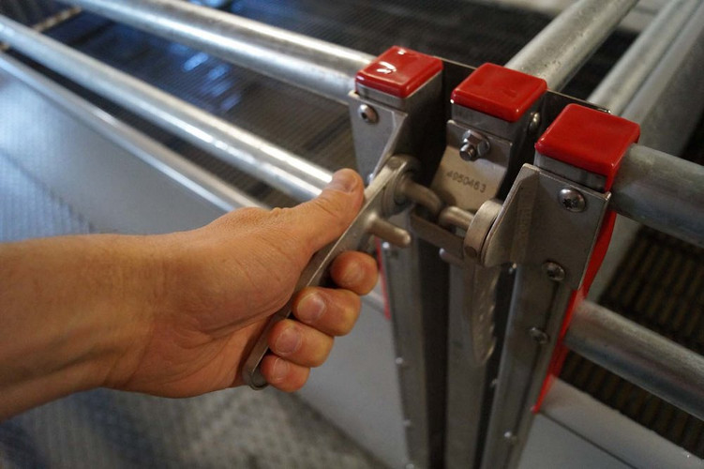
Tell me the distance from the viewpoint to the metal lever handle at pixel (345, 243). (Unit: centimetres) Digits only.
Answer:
36.1
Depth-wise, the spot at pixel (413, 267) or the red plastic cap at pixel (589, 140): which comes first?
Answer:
red plastic cap at pixel (589, 140)
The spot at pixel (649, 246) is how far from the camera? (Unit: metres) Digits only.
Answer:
0.494
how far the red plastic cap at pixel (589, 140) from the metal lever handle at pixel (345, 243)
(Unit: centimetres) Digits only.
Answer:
13.3
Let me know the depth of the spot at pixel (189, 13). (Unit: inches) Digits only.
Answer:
18.6
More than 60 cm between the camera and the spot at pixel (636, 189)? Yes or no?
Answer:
no
